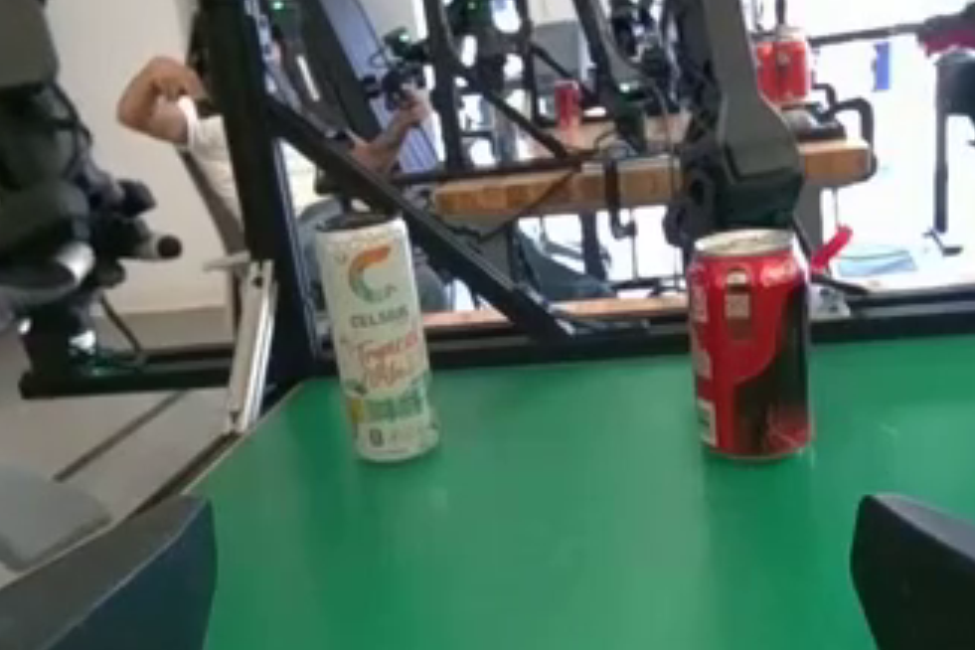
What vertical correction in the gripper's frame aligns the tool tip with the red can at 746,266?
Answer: The gripper should go 0.065 meters down.
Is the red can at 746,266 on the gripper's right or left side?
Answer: The answer is right.
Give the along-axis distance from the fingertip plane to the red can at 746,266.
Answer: Approximately 0.414 meters.
